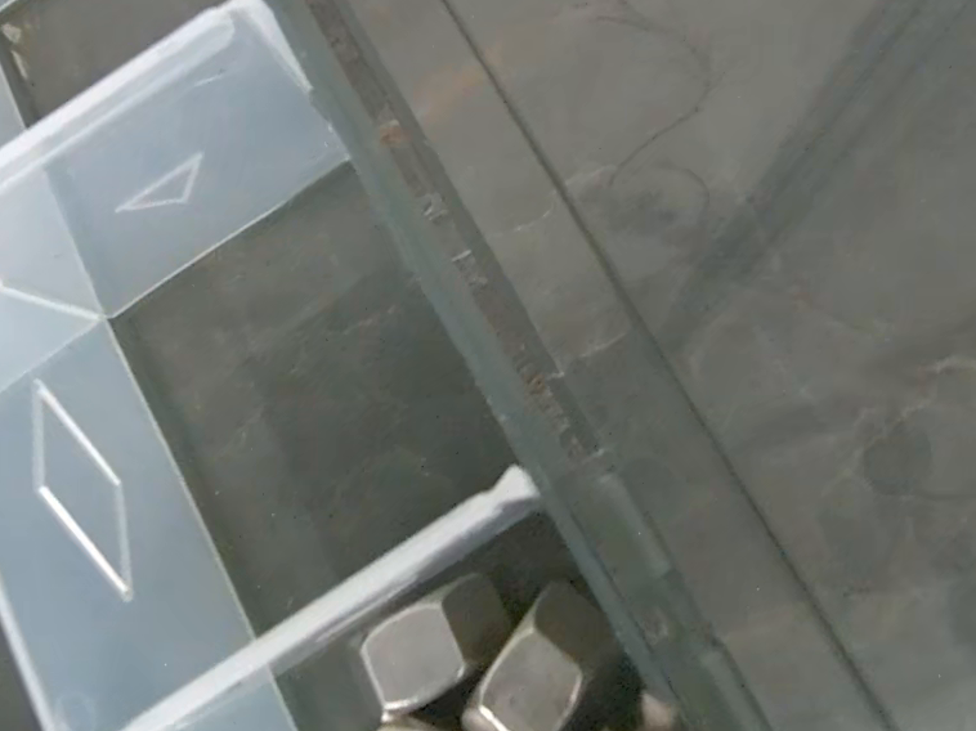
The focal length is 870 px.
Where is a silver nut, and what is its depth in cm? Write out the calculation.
Pixel: (424, 651)
Edge pixels: (367, 679), (504, 611)
Apparent span = √((504 − 367)² + (679 − 611)²) = 153 px
Real span ≈ 2.3 cm
Depth = focal length × real span / apparent span = 870 × 2.3 / 153 = 13.1 cm
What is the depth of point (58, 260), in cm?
14.6
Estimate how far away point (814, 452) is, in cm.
15.2
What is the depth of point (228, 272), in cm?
17.1
